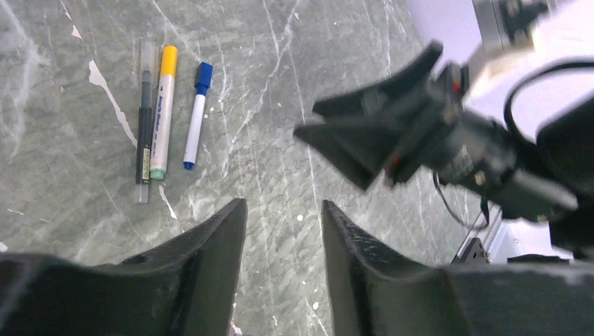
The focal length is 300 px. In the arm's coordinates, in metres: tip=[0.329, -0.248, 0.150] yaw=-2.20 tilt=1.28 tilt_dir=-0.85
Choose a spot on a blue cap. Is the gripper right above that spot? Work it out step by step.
Blue cap: at (203, 75)
Where the gripper would land: (190, 231)
Error right in the picture ≈ -0.010 m (as if seen from straight overhead; perspective puts the point's pixel right of the landing spot)
Error up in the picture ≈ 0.143 m
Picture right, in the arm's axes = (cos(yaw), sin(yaw)) = (cos(-2.20), sin(-2.20)) = (-0.589, -0.808)
Picture up, in the arm's axes = (-sin(yaw), cos(yaw)) = (0.808, -0.589)
Move = error right · picture right + error up · picture up = -0.010 · (-0.589, -0.808) + 0.143 · (0.808, -0.589) = (0.121, -0.076) m
Target = tip + move = (0.329, -0.248) + (0.121, -0.076) = (0.450, -0.324) m
Distance to move = √(0.121² + (-0.076)²) = 0.143 m
Lined up (within 0.02 m)? 0.143 ≥ 0.02, so no
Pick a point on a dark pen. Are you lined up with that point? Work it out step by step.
Dark pen: at (144, 119)
Where the gripper would land: (190, 231)
Error right in the picture ≈ -0.052 m
Error up in the picture ≈ 0.086 m
Picture right, in the arm's axes = (cos(yaw), sin(yaw)) = (cos(-2.20), sin(-2.20)) = (-0.589, -0.808)
Picture up, in the arm's axes = (-sin(yaw), cos(yaw)) = (0.808, -0.589)
Move = error right · picture right + error up · picture up = -0.052 · (-0.589, -0.808) + 0.086 · (0.808, -0.589) = (0.100, -0.009) m
Target = tip + move = (0.329, -0.248) + (0.100, -0.009) = (0.429, -0.257) m
Distance to move = √(0.100² + (-0.009)²) = 0.100 m
Lined up (within 0.02 m)? 0.100 ≥ 0.02, so no
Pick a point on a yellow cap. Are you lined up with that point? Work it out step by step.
Yellow cap: at (168, 59)
Where the gripper would land: (190, 231)
Error right in the picture ≈ -0.043 m
Error up in the picture ≈ 0.147 m
Picture right, in the arm's axes = (cos(yaw), sin(yaw)) = (cos(-2.20), sin(-2.20)) = (-0.589, -0.808)
Picture up, in the arm's axes = (-sin(yaw), cos(yaw)) = (0.808, -0.589)
Move = error right · picture right + error up · picture up = -0.043 · (-0.589, -0.808) + 0.147 · (0.808, -0.589) = (0.144, -0.052) m
Target = tip + move = (0.329, -0.248) + (0.144, -0.052) = (0.473, -0.300) m
Distance to move = √(0.144² + (-0.052)²) = 0.153 m
Lined up (within 0.02 m)? 0.153 ≥ 0.02, so no
